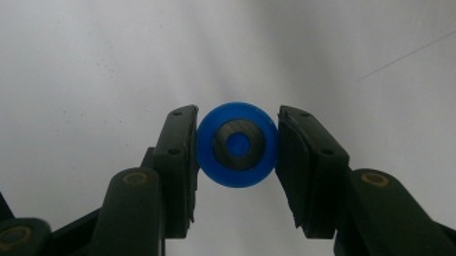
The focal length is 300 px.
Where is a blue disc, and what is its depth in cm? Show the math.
Pixel: (227, 176)
Edges: (237, 103), (237, 187)
Span in pixels = 187 − 103 = 84 px
Real span ≈ 2.5 cm
Depth = focal length × real span ÷ span in pixels = 300 × 2.5 ÷ 84 = 8.9 cm
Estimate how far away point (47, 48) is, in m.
0.16
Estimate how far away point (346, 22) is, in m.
0.17
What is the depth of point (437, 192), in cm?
18.6
